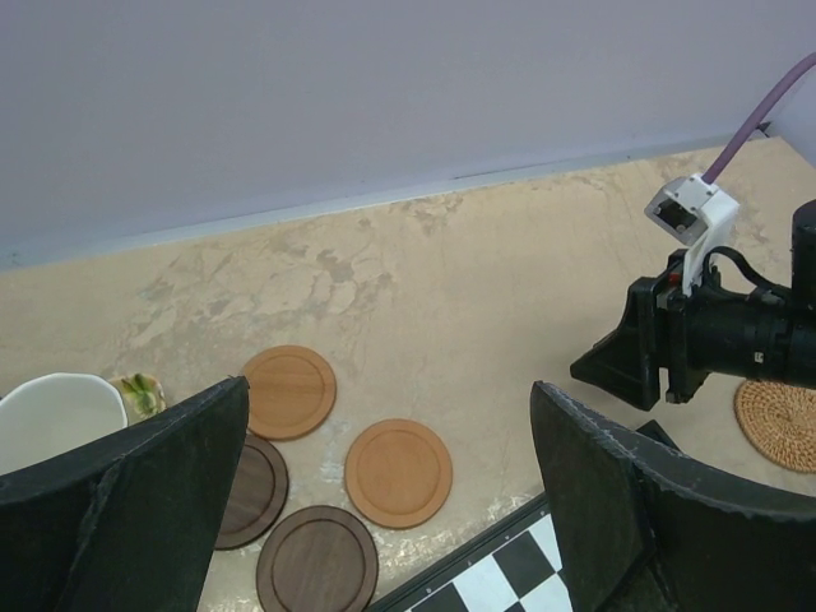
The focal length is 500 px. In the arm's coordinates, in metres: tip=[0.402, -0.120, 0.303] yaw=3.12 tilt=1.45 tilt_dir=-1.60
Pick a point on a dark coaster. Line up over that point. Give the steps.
Dark coaster: at (259, 491)
Where the gripper would land: (374, 552)
Error right in the image: about -0.094 m
Error up in the image: about 0.043 m
Image right, in the arm's axes = (cos(yaw), sin(yaw)) = (cos(3.12), sin(3.12)) = (-1.000, 0.022)
Image up, in the arm's axes = (-sin(yaw), cos(yaw)) = (-0.022, -1.000)
Move = error right * image right + error up * image up = -0.094 * (-1.000, 0.022) + 0.043 * (-0.022, -1.000) = (0.093, -0.045) m
Goal = tip + move = (0.402, -0.120) + (0.093, -0.045) = (0.495, -0.165) m
Distance to move = sqrt(0.093^2 + (-0.045)^2) = 0.103 m
Lined up to begin with (within 0.02 m)? 0.103 >= 0.02, so no
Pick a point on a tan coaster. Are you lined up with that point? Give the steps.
Tan coaster: at (398, 462)
Where the gripper would land: (374, 552)
Error right in the image: about 0.016 m
Error up in the image: about 0.070 m
Image right, in the arm's axes = (cos(yaw), sin(yaw)) = (cos(3.12), sin(3.12)) = (-1.000, 0.022)
Image up, in the arm's axes = (-sin(yaw), cos(yaw)) = (-0.022, -1.000)
Move = error right * image right + error up * image up = 0.016 * (-1.000, 0.022) + 0.070 * (-0.022, -1.000) = (-0.018, -0.070) m
Goal = tip + move = (0.402, -0.120) + (-0.018, -0.070) = (0.384, -0.190) m
Distance to move = sqrt((-0.018)^2 + (-0.070)^2) = 0.072 m
Lined up (within 0.02 m)? 0.072 >= 0.02, so no
